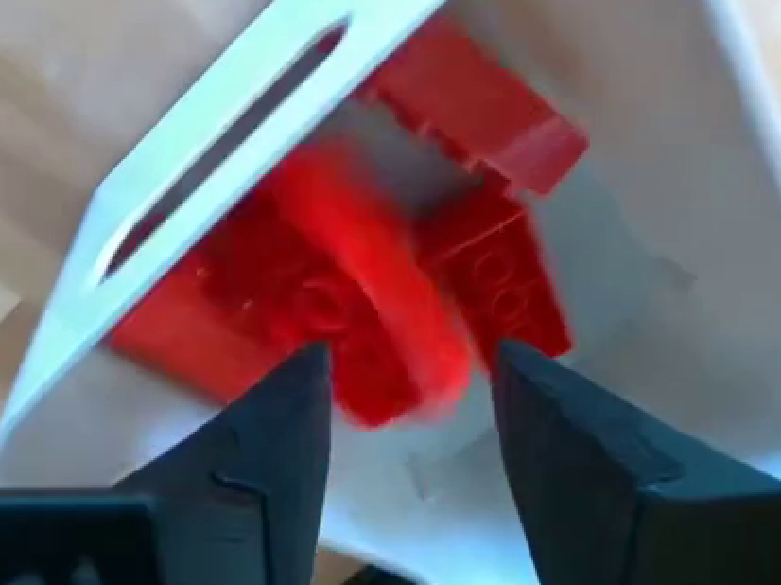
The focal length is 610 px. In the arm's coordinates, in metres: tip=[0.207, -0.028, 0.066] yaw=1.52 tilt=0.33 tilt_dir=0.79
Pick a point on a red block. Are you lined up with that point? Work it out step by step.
Red block: pixel (481, 254)
Going straight down, the gripper lands at: (360, 243)
Offset right in the picture ≈ 0.039 m
Offset up in the picture ≈ -0.017 m
Picture right, in the arm's axes = (cos(yaw), sin(yaw)) = (cos(1.52), sin(1.52)) = (0.051, 0.999)
Picture up, in the arm's axes = (-sin(yaw), cos(yaw)) = (-0.999, 0.051)
Move = offset right * picture right + offset up * picture up = 0.039 * (0.051, 0.999) + (-0.017) * (-0.999, 0.051) = (0.019, 0.038) m
Goal = tip + move = (0.207, -0.028) + (0.019, 0.038) = (0.226, 0.010) m
Distance to move = sqrt(0.019^2 + 0.038^2) = 0.042 m
Lined up (within 0.02 m)? 0.042 >= 0.02, so no
